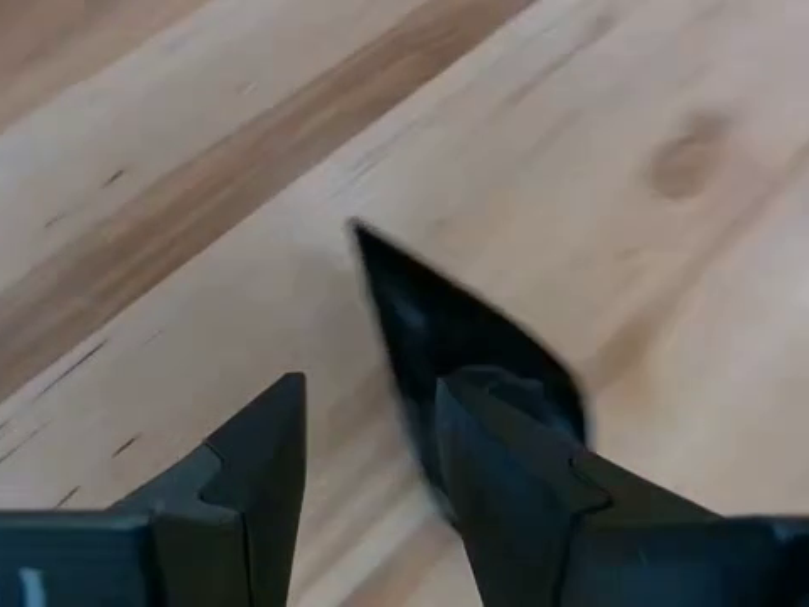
Input: hmm, the teardrop plate seen at 462,339... left of my hand or right? Tell me briefly.
Output: My answer: right.
Input: how far forward along the gripper's pointing direction is the teardrop plate seen at 462,339 relative to the finger tips
Answer in a sentence.
Output: The teardrop plate seen at 462,339 is 1.6 cm ahead.
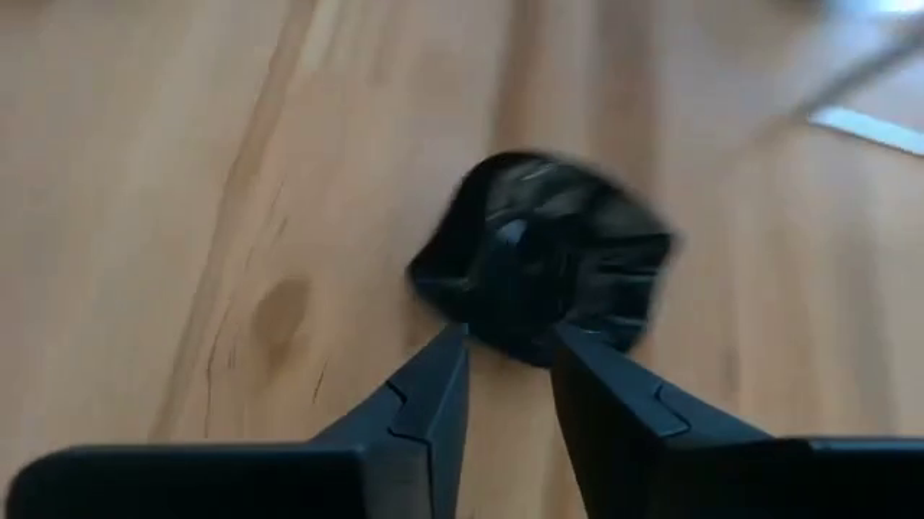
Input: hmm, the rounded plate seen at 556,247... left of my hand or right? Tell me briefly.
Output: My answer: right.
Input: how far forward along the gripper's pointing direction is the rounded plate seen at 556,247 relative to the finger tips
Answer in a sentence.
Output: The rounded plate seen at 556,247 is 7.2 cm ahead.
